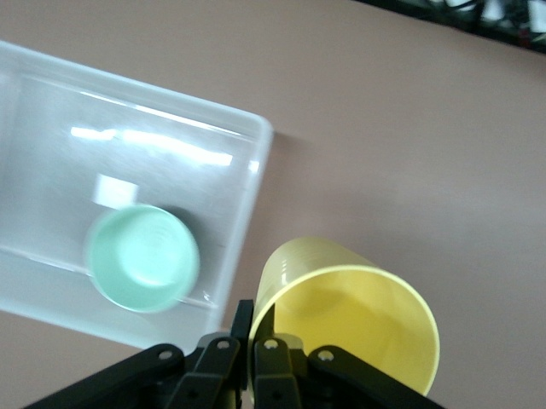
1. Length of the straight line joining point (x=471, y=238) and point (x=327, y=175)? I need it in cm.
Around 19.5 centimeters
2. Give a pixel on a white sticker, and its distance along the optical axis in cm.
(x=112, y=189), 39.3 centimeters
